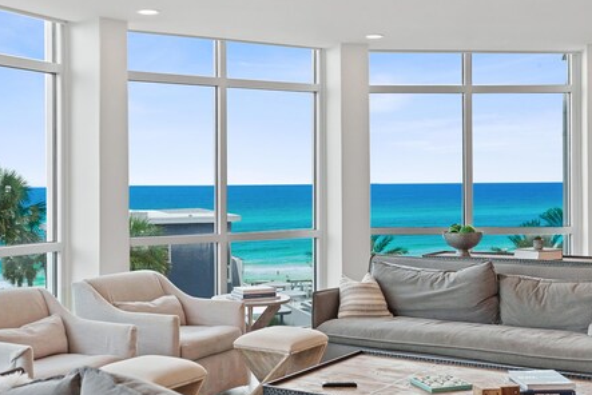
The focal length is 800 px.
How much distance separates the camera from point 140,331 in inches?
185

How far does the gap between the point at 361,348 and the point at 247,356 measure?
0.93 meters

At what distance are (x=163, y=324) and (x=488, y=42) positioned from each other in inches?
159

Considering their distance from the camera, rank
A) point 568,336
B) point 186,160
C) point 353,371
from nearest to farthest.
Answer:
point 353,371 → point 568,336 → point 186,160

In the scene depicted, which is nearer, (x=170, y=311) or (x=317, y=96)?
(x=170, y=311)

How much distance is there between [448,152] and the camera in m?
7.76

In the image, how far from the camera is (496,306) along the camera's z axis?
5.26m

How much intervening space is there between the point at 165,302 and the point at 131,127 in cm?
196

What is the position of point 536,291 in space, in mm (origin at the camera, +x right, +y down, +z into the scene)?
(1543, 604, 5121)

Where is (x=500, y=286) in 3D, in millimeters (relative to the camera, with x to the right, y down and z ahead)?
(1362, 592, 5319)

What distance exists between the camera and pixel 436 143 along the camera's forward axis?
7.76 meters

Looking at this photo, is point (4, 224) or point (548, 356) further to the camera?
point (4, 224)

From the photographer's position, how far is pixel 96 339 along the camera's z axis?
4.44m

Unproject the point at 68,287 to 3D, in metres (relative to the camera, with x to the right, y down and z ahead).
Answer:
(-1.75, 0.70, 6.20)

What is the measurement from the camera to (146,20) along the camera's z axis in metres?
6.08

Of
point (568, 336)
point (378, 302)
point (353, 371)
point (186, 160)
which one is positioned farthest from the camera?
point (186, 160)

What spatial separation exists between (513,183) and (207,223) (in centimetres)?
300

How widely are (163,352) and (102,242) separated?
5.52ft

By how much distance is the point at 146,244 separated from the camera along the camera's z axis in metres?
6.57

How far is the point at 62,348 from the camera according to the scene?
176 inches

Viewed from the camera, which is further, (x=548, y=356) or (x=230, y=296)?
(x=230, y=296)

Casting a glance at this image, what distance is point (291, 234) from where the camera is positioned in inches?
292

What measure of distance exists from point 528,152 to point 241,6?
3.55 meters
